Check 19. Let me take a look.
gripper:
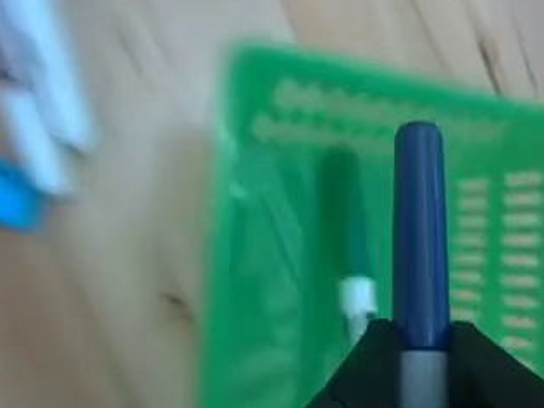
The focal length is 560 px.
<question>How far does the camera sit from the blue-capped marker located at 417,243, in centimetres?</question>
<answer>10.1</answer>
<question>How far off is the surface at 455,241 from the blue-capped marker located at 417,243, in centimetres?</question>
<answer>11.2</answer>
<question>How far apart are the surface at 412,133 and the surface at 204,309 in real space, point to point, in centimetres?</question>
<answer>10.6</answer>
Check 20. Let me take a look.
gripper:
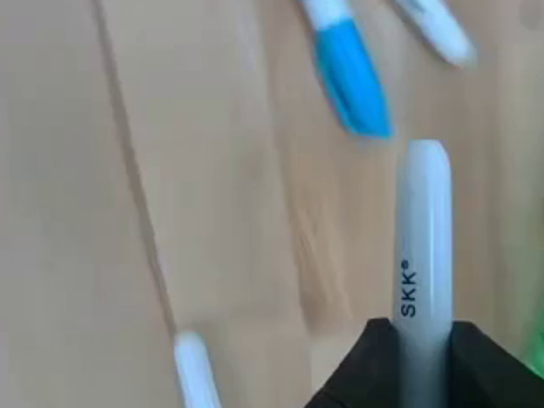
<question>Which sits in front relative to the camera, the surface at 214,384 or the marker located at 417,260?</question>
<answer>marker located at 417,260</answer>
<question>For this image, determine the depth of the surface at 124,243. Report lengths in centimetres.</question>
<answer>18.8</answer>
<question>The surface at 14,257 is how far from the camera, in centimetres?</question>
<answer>18.5</answer>
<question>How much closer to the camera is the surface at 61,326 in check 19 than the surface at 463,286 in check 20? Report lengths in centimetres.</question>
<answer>2.7</answer>
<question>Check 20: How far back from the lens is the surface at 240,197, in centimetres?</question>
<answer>18.9</answer>
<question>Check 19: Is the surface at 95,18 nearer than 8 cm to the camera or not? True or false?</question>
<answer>false</answer>
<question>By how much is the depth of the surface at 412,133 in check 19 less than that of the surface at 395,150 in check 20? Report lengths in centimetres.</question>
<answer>8.3</answer>
